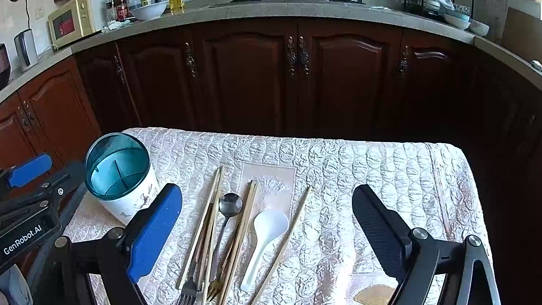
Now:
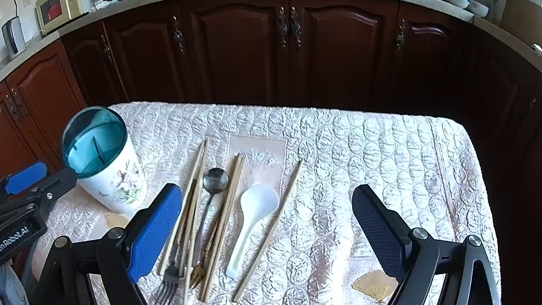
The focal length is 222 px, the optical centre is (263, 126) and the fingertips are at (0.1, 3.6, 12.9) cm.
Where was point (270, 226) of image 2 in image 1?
[280, 246]
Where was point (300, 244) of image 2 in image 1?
[308, 261]
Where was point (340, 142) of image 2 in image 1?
[344, 170]
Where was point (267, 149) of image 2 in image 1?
[277, 176]
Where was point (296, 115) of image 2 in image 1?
[305, 145]
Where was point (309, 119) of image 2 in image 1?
[316, 149]
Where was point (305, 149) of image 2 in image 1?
[312, 177]
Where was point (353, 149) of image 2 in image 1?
[357, 176]
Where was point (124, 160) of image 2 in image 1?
[147, 185]
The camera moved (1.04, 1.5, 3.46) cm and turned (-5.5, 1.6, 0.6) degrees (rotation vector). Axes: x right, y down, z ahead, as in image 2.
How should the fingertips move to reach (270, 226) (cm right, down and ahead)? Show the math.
Match in image 1: (280, 246)
Lens distortion: too large to triangulate
Depth by eye ~ 28.2 cm
Right of the camera ~ 0.9 cm
Down from the camera ~ 13.6 cm
From the fingertips = (right, down, depth) - fingertips = (0.9, 13.6, 28.2) - (0.1, 3.6, 12.9) = (0.8, 10.0, 15.3) cm
Between the fingers? no
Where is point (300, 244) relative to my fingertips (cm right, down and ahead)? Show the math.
Match in image 1: (308, 261)
Lens distortion: too large to triangulate
Depth by eye ~ 25.7 cm
Right of the camera ~ 4.9 cm
Down from the camera ~ 15.3 cm
From the fingertips = (right, down, depth) - fingertips = (4.9, 15.3, 25.7) - (0.1, 3.6, 12.9) = (4.8, 11.7, 12.8) cm
Between the fingers? no
